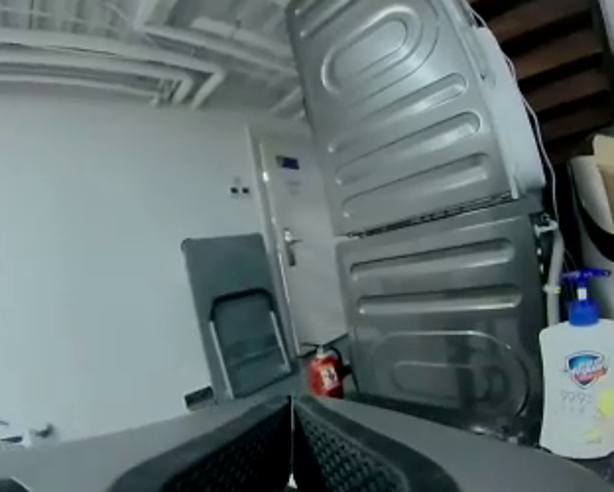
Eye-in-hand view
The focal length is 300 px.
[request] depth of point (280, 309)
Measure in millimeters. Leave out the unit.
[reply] 2163
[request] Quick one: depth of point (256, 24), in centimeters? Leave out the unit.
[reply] 181.7
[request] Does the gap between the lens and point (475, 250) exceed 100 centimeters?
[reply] No.
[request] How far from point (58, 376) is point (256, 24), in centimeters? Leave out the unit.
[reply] 255.7
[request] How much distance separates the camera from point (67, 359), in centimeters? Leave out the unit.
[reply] 130.3
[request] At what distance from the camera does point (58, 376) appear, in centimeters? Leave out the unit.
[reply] 124.7
